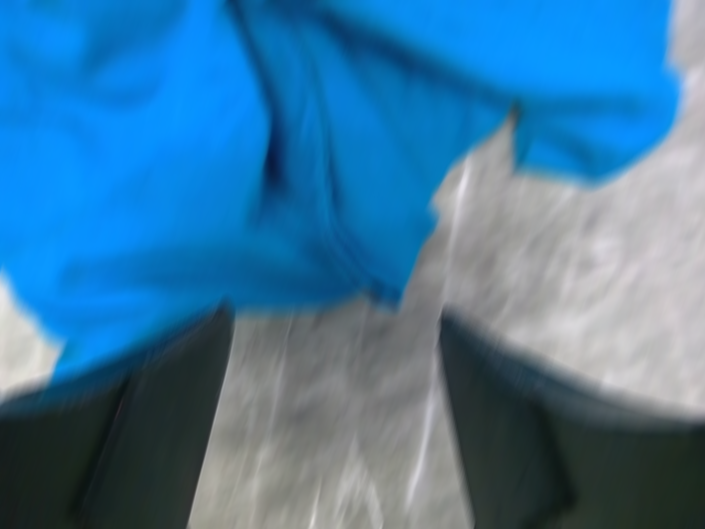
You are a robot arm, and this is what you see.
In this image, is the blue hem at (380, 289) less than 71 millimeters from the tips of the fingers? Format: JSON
{"result": true}

